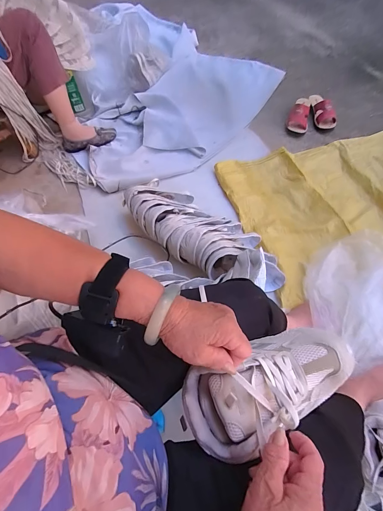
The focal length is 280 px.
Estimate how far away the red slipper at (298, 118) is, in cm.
120.1
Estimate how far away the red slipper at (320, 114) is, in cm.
120.6
